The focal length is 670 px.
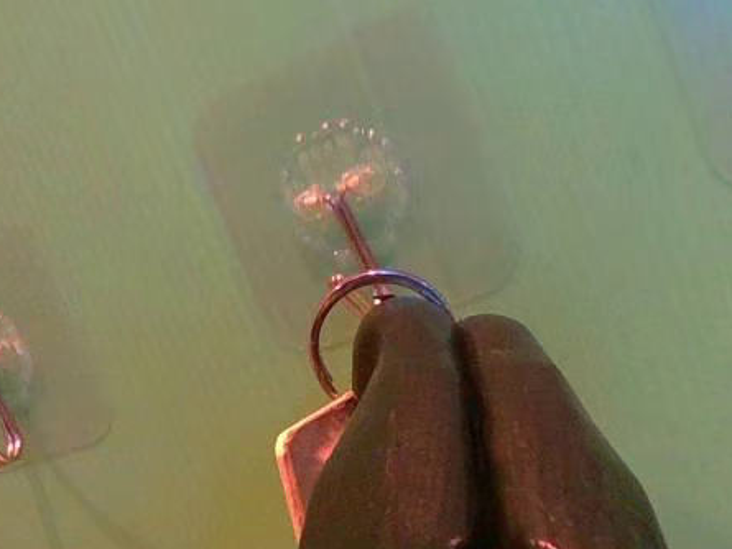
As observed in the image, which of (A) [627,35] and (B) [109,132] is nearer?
(A) [627,35]

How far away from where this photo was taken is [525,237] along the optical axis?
0.137 meters

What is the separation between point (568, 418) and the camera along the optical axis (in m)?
0.069

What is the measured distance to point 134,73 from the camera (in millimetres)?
152

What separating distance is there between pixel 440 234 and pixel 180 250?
0.062m

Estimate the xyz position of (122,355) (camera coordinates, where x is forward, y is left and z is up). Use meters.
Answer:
(0.173, 0.061, -0.020)

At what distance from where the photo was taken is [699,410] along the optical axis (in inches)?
5.38

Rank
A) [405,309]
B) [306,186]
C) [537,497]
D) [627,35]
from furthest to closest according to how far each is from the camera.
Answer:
[306,186] > [627,35] > [405,309] > [537,497]

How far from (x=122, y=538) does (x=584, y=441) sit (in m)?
0.161

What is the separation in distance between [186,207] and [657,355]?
109 mm

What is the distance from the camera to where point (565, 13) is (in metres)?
0.125

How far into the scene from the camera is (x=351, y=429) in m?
0.071

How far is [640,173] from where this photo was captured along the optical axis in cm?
12.8

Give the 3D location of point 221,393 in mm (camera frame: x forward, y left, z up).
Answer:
(167, 35, -29)

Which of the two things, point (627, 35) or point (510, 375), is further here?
point (627, 35)

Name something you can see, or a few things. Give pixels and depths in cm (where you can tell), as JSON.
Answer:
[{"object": "flat key", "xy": [308, 451], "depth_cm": 10.7}, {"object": "key ring", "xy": [364, 311]}]

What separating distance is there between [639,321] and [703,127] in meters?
0.040

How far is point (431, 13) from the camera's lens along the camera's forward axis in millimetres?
131
